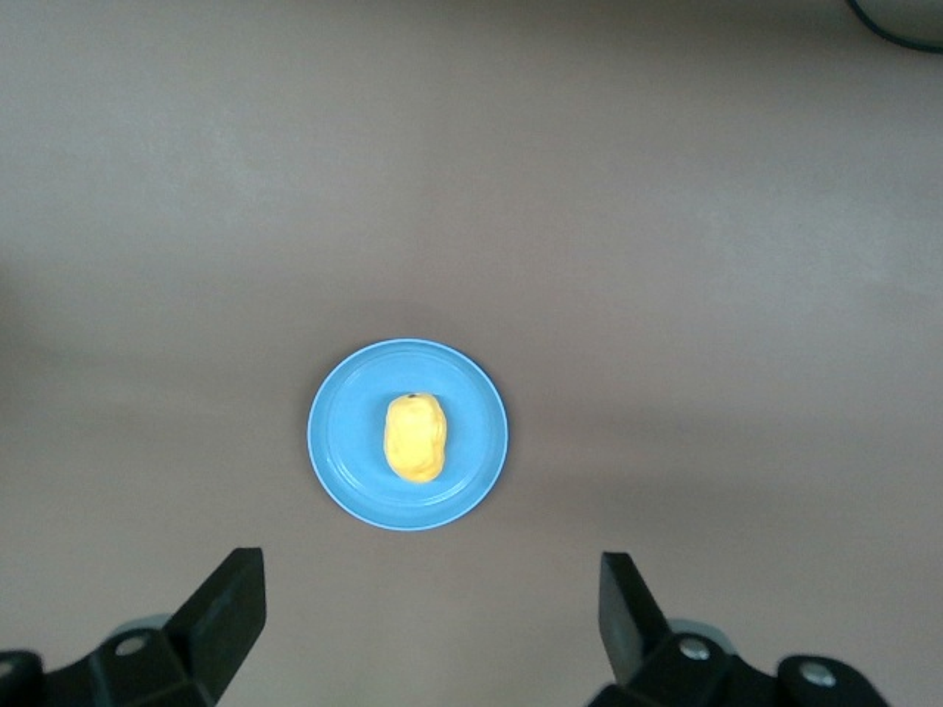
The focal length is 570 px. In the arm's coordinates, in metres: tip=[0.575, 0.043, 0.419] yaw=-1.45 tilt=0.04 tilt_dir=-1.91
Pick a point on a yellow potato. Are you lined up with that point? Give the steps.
Yellow potato: pixel (414, 438)
Spot straight below the gripper: (446, 361)
Offset right in the image ~ -0.031 m
Offset up in the image ~ -0.067 m
Image right, in the arm's axes = (cos(yaw), sin(yaw)) = (cos(-1.45), sin(-1.45)) = (0.121, -0.993)
Image up, in the arm's axes = (-sin(yaw), cos(yaw)) = (0.993, 0.121)
Move = offset right * image right + offset up * image up = -0.031 * (0.121, -0.993) + (-0.067) * (0.993, 0.121) = (-0.070, 0.023) m
Goal = tip + move = (0.575, 0.043) + (-0.070, 0.023) = (0.505, 0.066) m
Distance to move = sqrt((-0.070)**2 + 0.023**2) = 0.074 m
Lined up (within 0.02 m)? 0.074 >= 0.02, so no
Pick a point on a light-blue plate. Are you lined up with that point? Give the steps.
Light-blue plate: pixel (391, 368)
Spot straight below the gripper: (446, 361)
Offset right in the image ~ -0.055 m
Offset up in the image ~ -0.007 m
Image right, in the arm's axes = (cos(yaw), sin(yaw)) = (cos(-1.45), sin(-1.45)) = (0.121, -0.993)
Image up, in the arm's axes = (-sin(yaw), cos(yaw)) = (0.993, 0.121)
Move = offset right * image right + offset up * image up = -0.055 * (0.121, -0.993) + (-0.007) * (0.993, 0.121) = (-0.014, 0.054) m
Goal = tip + move = (0.575, 0.043) + (-0.014, 0.054) = (0.561, 0.097) m
Distance to move = sqrt((-0.014)**2 + 0.054**2) = 0.056 m
Lined up (within 0.02 m)? 0.056 >= 0.02, so no
